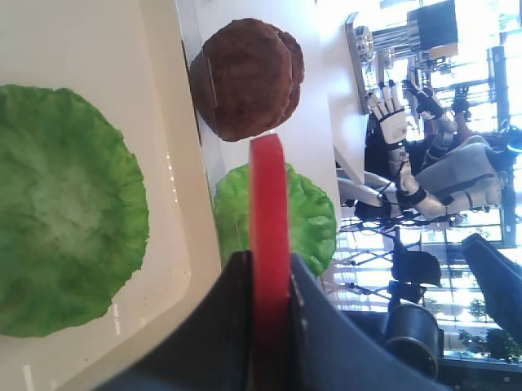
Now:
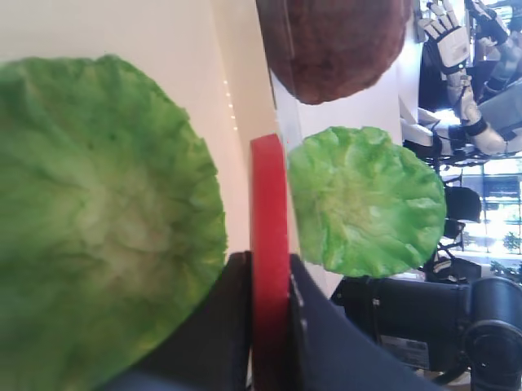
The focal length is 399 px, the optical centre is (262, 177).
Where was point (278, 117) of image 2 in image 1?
[201, 148]
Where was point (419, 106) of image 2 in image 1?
[366, 170]
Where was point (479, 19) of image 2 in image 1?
[419, 97]
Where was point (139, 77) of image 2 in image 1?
[86, 106]
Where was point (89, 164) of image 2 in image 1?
[43, 156]
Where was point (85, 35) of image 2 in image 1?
[50, 76]
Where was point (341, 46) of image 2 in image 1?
[249, 98]
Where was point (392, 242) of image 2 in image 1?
[299, 257]
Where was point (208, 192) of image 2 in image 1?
[135, 193]
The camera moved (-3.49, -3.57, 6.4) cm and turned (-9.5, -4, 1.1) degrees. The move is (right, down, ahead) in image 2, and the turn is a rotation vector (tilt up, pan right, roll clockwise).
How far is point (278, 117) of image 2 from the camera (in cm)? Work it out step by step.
In image 1: (201, 148)
Lens distortion: small
With the camera's turn undone = (201, 148) rotated by (9.5, 4, -1.1) degrees = (227, 82)
Disparity in x = 227 - 278 = -51 px
Pixels from centre = 227 - 262 = -35 px
Depth = (focal length × move right - pixels from centre × move ahead) / disparity = (399 × (-3.49) - (-35) × 6.4) / (-51) = (-1392.51 - (-224)) / (-51) = -1168.51 / (-51) = 22.9 cm
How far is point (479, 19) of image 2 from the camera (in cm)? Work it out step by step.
In image 1: (419, 97)
Lens distortion: small
With the camera's turn undone = (419, 97) rotated by (9.5, 4, -1.1) degrees = (459, 18)
Disparity in x = 459 - 479 = -20 px
Pixels from centre = 459 - 262 = 197 px
Depth = (focal length × move right - pixels from centre × move ahead) / disparity = (399 × (-3.49) - 197 × 6.4) / (-20) = (-1392.51 - 1260.8) / (-20) = -2653.31 / (-20) = 132.7 cm
